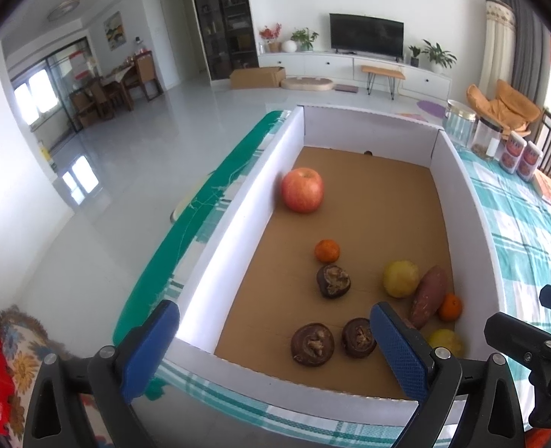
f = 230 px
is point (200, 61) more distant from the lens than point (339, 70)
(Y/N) Y
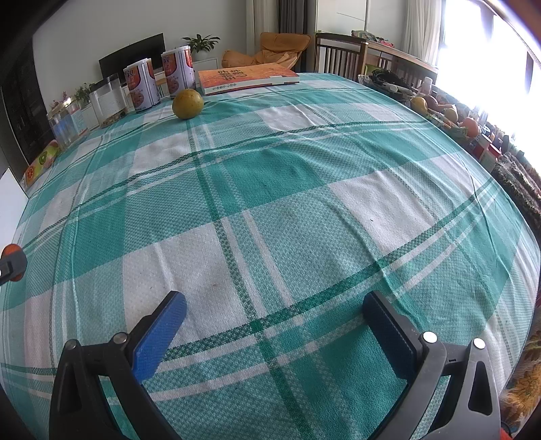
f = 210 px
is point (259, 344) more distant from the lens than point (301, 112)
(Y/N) N
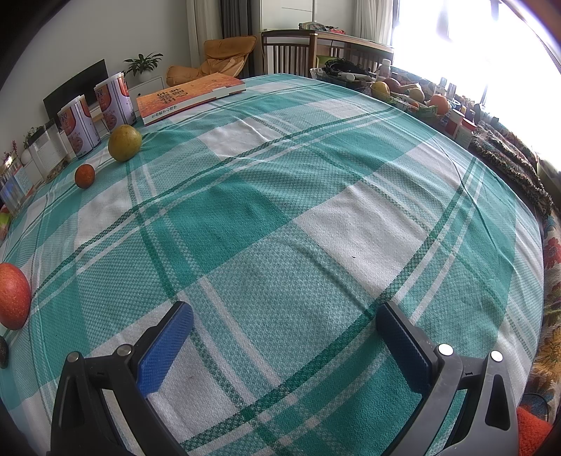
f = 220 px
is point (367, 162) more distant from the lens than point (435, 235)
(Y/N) Y
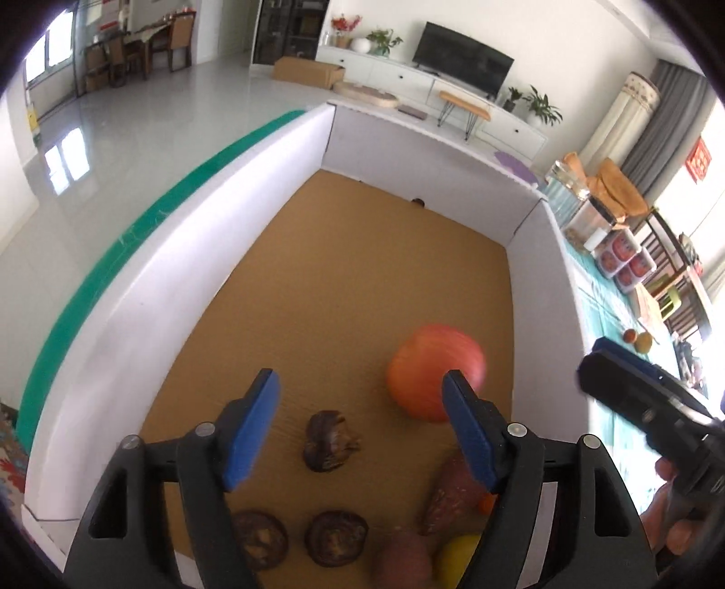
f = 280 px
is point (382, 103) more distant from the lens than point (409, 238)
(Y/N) Y
